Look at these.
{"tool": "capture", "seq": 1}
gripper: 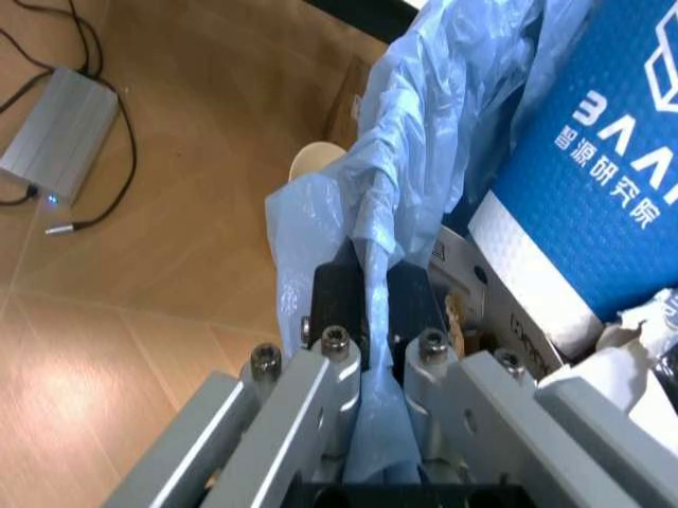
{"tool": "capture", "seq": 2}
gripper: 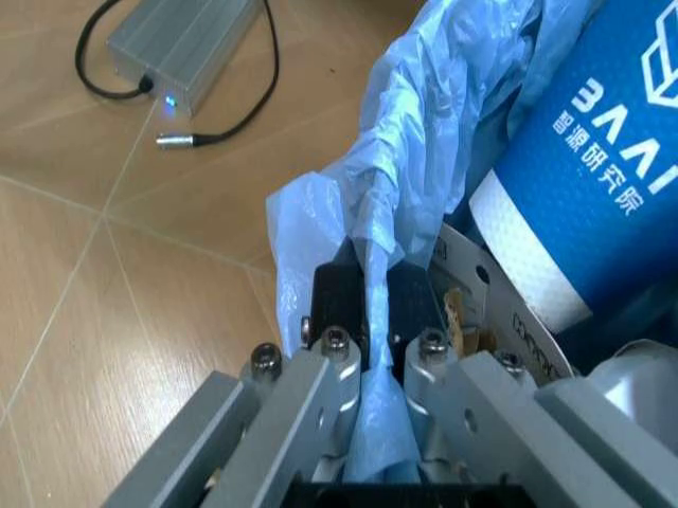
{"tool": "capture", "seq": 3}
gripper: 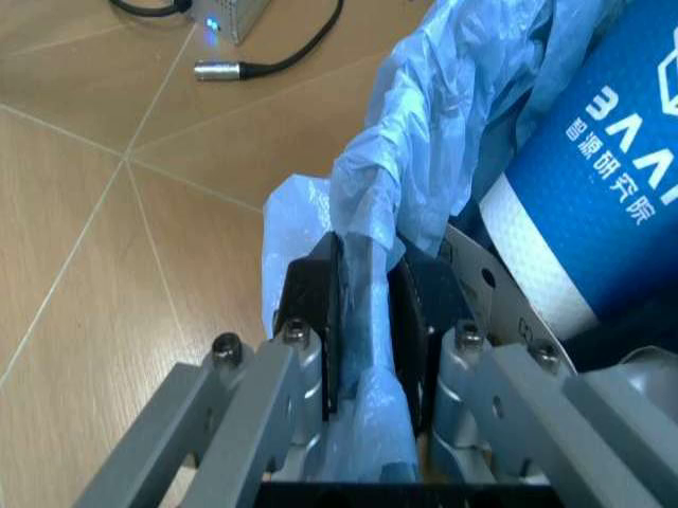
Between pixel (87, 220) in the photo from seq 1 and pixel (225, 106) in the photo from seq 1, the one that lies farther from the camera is pixel (225, 106) in the photo from seq 1.
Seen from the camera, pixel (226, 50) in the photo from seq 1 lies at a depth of 1115 mm.
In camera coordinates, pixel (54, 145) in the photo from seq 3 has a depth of 343 mm.
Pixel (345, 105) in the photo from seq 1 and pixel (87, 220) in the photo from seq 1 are 714 mm apart.
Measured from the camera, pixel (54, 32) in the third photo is 388 mm away.
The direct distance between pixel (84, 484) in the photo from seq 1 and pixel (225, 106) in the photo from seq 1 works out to 799 mm.
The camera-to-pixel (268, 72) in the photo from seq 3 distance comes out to 416 mm.
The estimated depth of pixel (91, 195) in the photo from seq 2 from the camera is 464 mm.
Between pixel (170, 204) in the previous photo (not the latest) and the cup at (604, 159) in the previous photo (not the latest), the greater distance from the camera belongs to pixel (170, 204) in the previous photo (not the latest).
